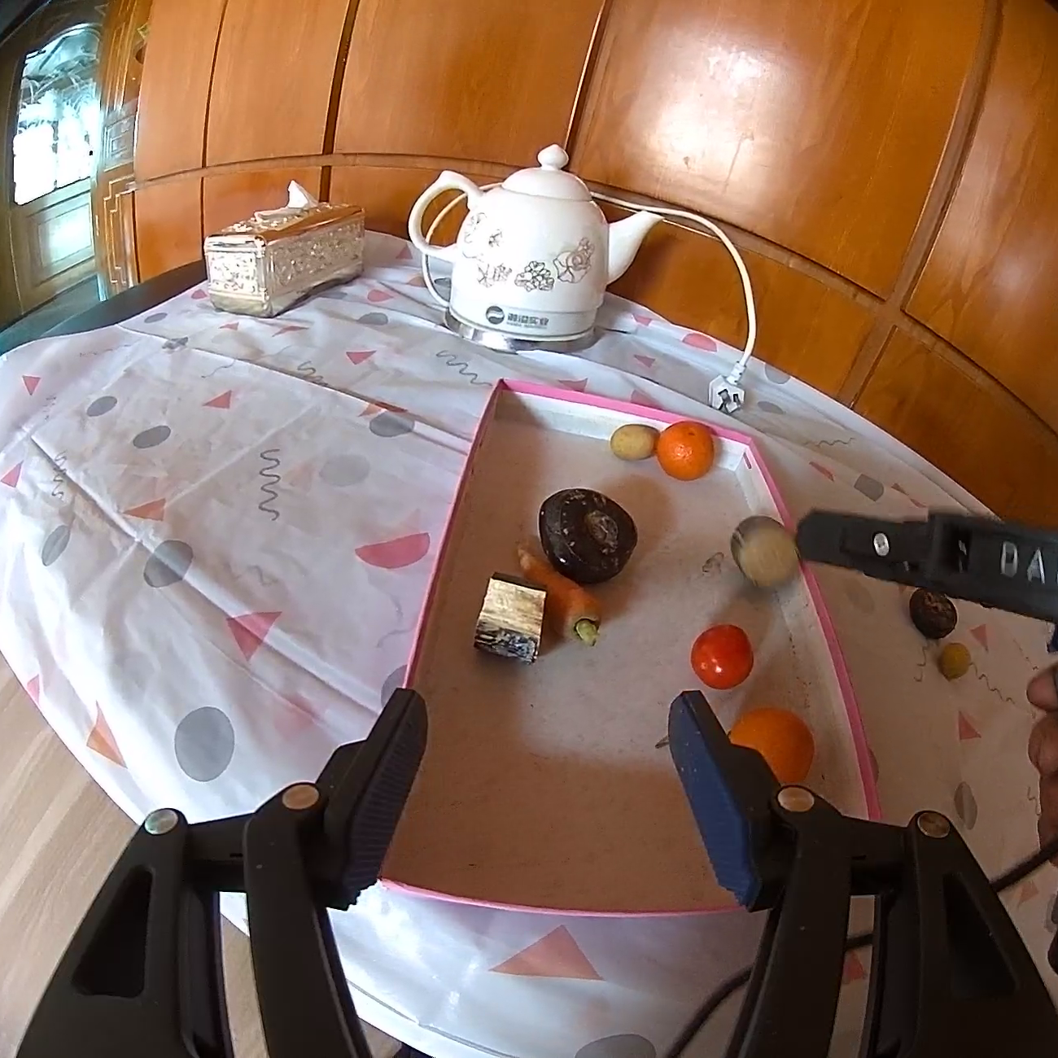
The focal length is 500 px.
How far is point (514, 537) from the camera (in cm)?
25.7
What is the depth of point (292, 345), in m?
0.377
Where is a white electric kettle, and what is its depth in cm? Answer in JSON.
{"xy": [534, 259], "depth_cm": 36.4}
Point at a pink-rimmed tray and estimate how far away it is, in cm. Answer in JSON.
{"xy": [548, 798], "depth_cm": 17.0}
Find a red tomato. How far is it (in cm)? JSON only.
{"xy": [723, 652], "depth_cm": 20.4}
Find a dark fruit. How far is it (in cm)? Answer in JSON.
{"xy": [588, 534], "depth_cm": 23.1}
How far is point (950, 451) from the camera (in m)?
0.434
